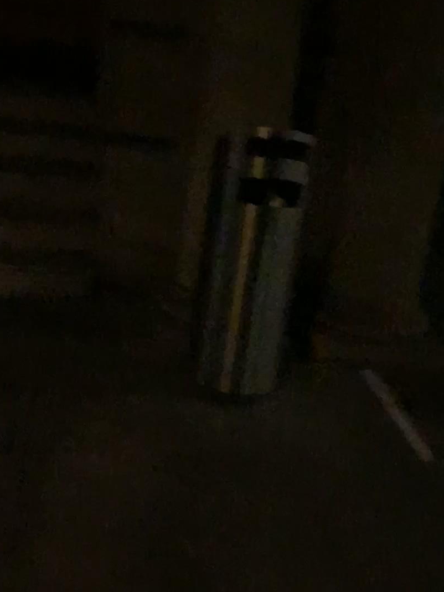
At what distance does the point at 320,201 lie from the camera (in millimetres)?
4143

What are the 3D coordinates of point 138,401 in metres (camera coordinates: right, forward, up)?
(-0.31, 3.27, -0.39)

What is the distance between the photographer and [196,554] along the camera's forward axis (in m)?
2.45

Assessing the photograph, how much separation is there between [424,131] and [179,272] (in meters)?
1.23

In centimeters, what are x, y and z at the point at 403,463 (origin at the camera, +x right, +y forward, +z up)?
(63, 312, -58)

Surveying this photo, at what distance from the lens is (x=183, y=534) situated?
2530 millimetres

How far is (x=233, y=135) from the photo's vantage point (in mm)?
3321

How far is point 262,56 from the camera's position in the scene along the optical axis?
3395 millimetres

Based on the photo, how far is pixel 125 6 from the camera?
3.89 m

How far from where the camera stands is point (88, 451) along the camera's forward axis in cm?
289

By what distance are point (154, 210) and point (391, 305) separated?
120 cm

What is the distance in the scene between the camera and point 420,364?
391cm

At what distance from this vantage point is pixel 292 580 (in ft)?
7.90

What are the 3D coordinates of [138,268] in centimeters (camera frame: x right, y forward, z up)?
(-41, 433, 14)
